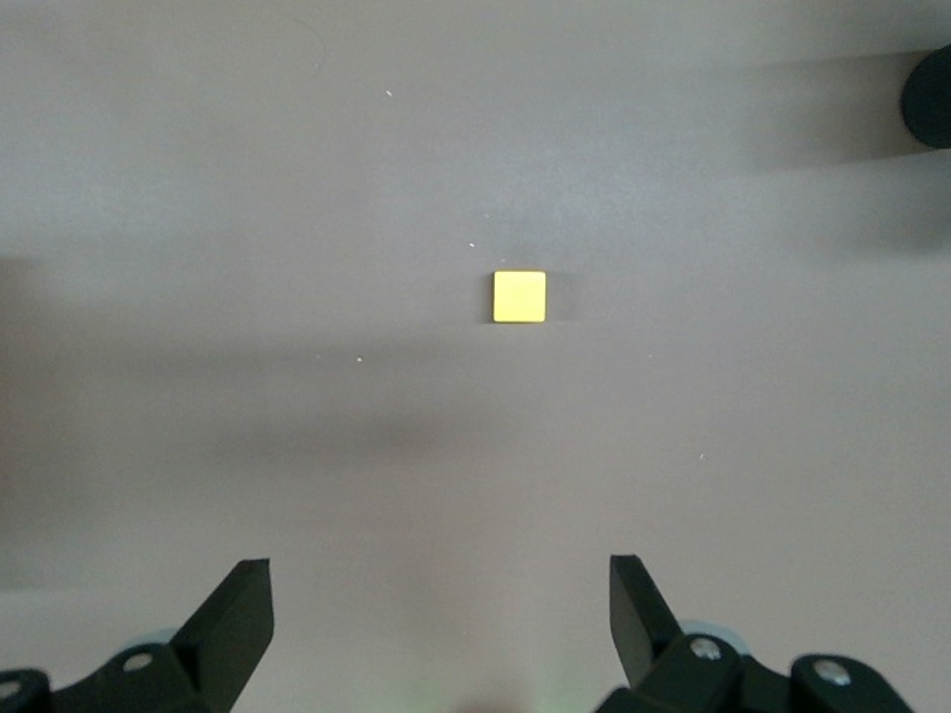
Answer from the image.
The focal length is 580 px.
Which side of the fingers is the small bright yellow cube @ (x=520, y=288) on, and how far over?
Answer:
5.5 cm right
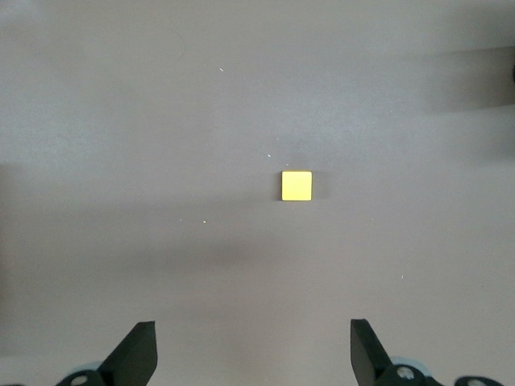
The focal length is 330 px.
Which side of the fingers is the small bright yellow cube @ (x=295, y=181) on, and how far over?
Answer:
4.8 cm right
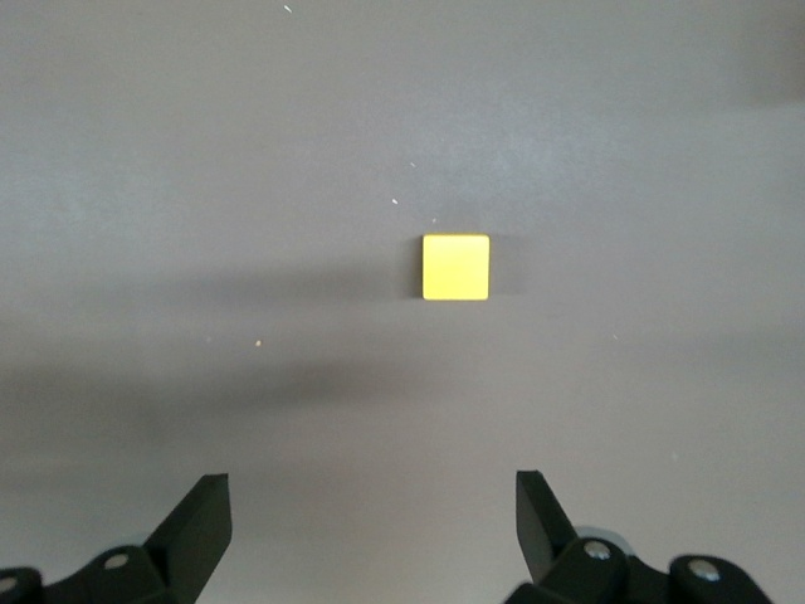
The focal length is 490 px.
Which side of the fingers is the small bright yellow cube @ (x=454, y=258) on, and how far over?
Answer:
4.9 cm right
